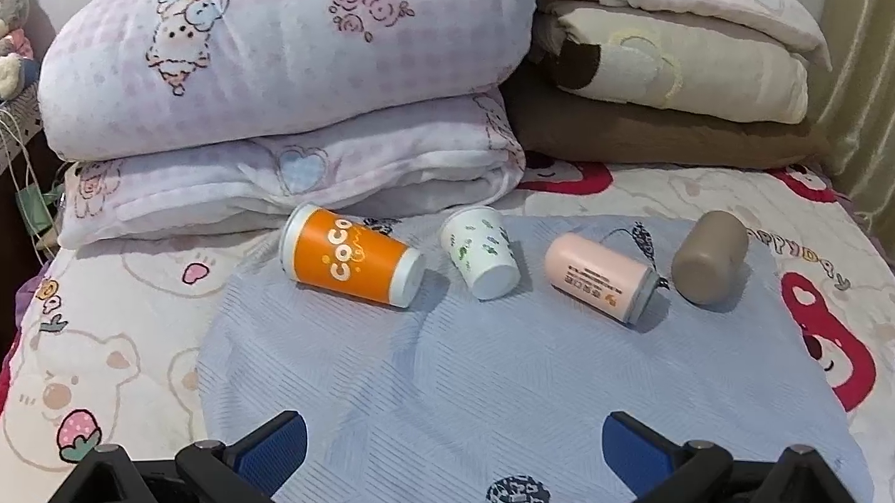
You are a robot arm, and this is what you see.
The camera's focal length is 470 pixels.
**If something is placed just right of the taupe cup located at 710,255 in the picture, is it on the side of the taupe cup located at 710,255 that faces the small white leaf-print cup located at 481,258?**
no

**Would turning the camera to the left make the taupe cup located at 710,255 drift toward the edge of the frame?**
yes

